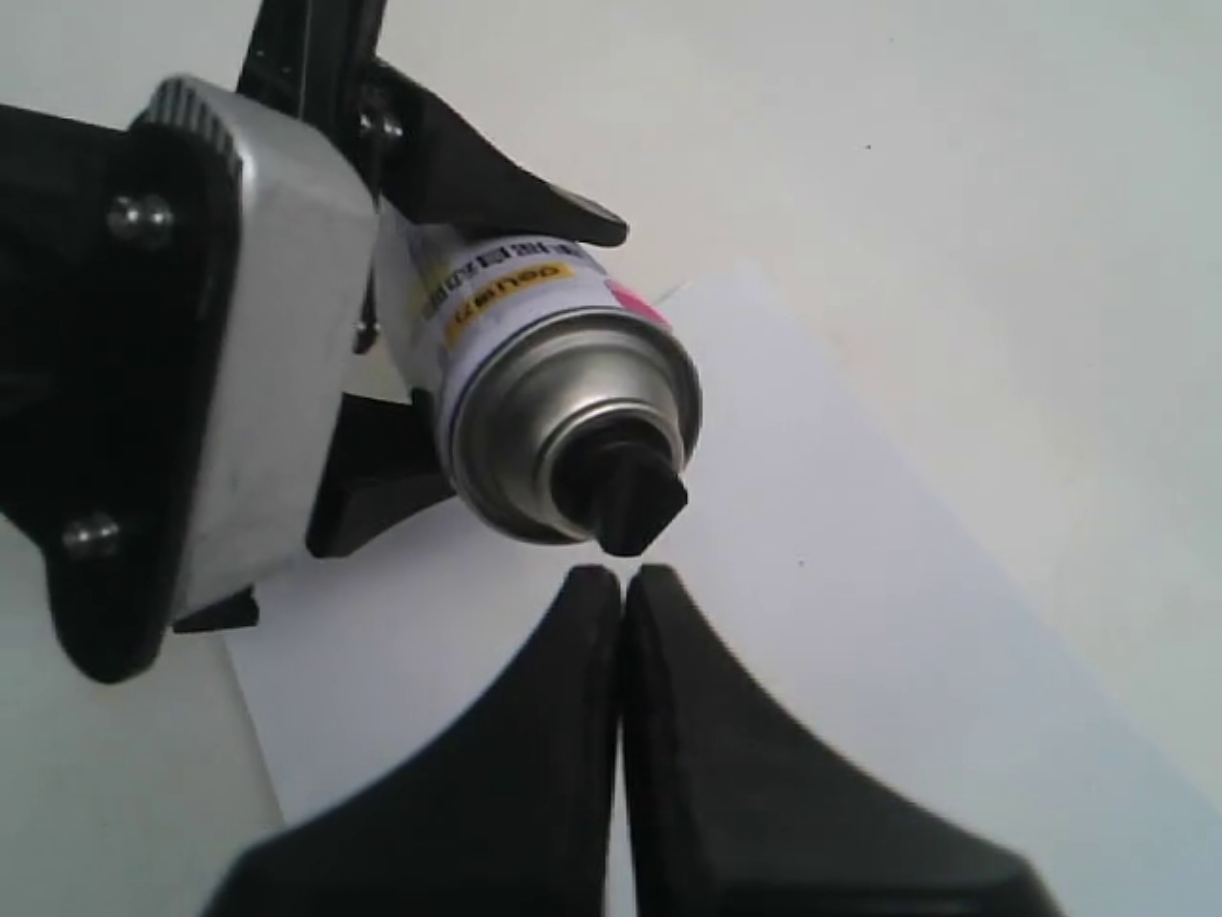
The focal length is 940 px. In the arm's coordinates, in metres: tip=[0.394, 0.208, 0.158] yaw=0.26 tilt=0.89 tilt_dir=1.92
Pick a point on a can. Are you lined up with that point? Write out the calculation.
Can: at (562, 390)
Going straight down, the gripper lands at: (663, 844)
Offset right in the image: about -0.012 m
Offset up in the image: about 0.057 m
Image right, in the arm's axes = (cos(yaw), sin(yaw)) = (cos(0.26), sin(0.26)) = (0.966, 0.257)
Image up, in the arm's axes = (-sin(yaw), cos(yaw)) = (-0.257, 0.966)
Move = offset right * image right + offset up * image up = -0.012 * (0.966, 0.257) + 0.057 * (-0.257, 0.966) = (-0.026, 0.052) m
Target = tip + move = (0.394, 0.208) + (-0.026, 0.052) = (0.368, 0.260) m
Length of the move = sqrt((-0.026)^2 + 0.052^2) = 0.058 m
Lined up (within 0.02 m)? 0.058 >= 0.02, so no
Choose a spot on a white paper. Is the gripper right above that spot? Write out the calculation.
White paper: at (846, 587)
Going straight down, the gripper lands at: (663, 844)
Offset right in the image: about 0.059 m
Offset up in the image: about 0.074 m
Image right, in the arm's axes = (cos(yaw), sin(yaw)) = (cos(0.26), sin(0.26)) = (0.966, 0.257)
Image up, in the arm's axes = (-sin(yaw), cos(yaw)) = (-0.257, 0.966)
Move = offset right * image right + offset up * image up = 0.059 * (0.966, 0.257) + 0.074 * (-0.257, 0.966) = (0.038, 0.087) m
Target = tip + move = (0.394, 0.208) + (0.038, 0.087) = (0.432, 0.295) m
Length of the move = sqrt(0.038^2 + 0.087^2) = 0.095 m
Lined up (within 0.02 m)? 0.095 >= 0.02, so no
